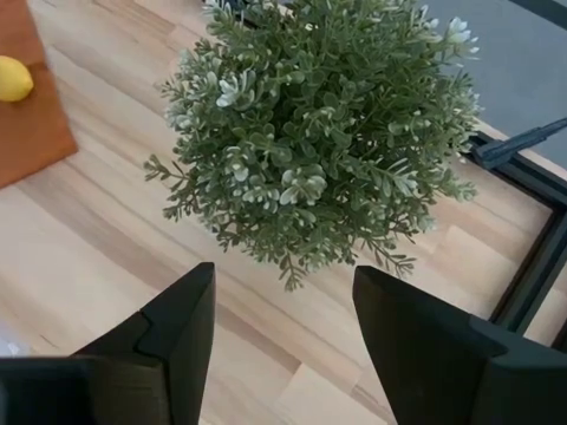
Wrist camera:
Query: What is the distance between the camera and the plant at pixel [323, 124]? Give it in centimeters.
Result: 17.4 cm.
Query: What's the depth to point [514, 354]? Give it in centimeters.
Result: 6.5 cm.
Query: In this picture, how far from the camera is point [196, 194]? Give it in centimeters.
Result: 25.1 cm.
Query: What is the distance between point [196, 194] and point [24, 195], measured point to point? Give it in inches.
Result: 9.2 in.
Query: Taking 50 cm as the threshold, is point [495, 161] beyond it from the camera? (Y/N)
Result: N.
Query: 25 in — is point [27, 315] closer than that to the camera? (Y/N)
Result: Y.
